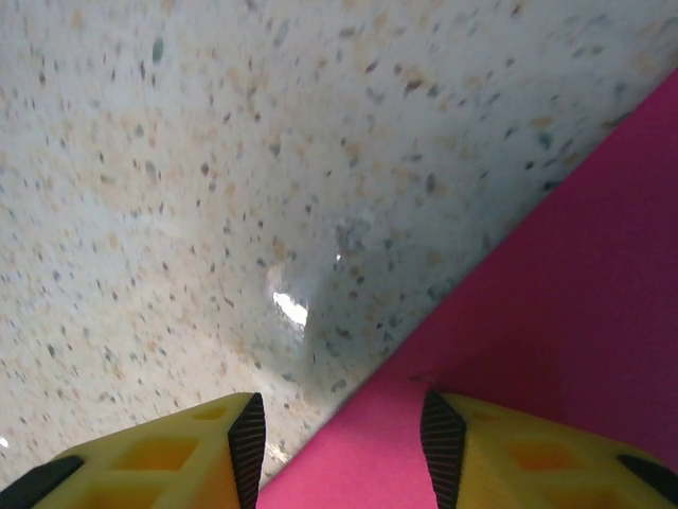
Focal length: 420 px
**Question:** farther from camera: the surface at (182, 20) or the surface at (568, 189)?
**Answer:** The surface at (182, 20)

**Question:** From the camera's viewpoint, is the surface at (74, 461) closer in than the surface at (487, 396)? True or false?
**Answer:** True

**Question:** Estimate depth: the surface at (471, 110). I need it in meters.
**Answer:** About 0.076 metres

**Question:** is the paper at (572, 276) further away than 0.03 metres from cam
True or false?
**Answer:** True

